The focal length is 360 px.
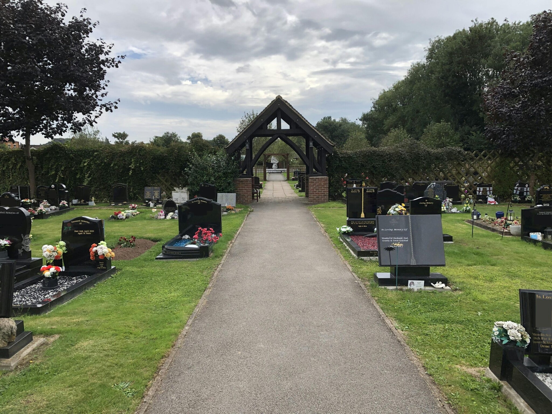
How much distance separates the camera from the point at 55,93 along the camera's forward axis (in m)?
20.0

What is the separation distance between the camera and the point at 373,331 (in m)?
5.20

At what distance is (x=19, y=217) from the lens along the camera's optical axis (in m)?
8.11

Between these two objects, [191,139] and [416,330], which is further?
[191,139]

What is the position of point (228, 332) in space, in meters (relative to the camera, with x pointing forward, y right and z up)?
(5.18, -0.67, -1.78)

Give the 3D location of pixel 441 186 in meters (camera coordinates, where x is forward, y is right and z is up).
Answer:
(18.25, 8.28, 1.03)

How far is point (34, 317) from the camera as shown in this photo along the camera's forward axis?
574 cm

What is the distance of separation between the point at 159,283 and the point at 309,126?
47.7 feet

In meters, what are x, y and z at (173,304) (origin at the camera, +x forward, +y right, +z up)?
(6.25, -1.76, -1.67)

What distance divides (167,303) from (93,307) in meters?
1.20

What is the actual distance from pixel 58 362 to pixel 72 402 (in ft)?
3.04

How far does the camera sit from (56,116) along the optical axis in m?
21.0

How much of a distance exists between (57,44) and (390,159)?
19851 millimetres

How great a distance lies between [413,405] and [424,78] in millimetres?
48280

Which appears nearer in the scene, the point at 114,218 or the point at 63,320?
the point at 63,320

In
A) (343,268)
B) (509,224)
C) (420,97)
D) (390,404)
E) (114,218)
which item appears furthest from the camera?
(420,97)

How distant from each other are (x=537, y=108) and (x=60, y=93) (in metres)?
24.9

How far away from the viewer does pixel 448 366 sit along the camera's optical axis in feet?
13.8

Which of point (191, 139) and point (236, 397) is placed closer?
point (236, 397)

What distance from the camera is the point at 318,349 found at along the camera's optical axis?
468 centimetres

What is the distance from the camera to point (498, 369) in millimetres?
3885

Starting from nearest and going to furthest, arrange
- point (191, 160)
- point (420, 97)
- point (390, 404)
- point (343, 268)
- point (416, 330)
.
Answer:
point (390, 404) < point (416, 330) < point (343, 268) < point (191, 160) < point (420, 97)

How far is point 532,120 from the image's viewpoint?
18438 millimetres
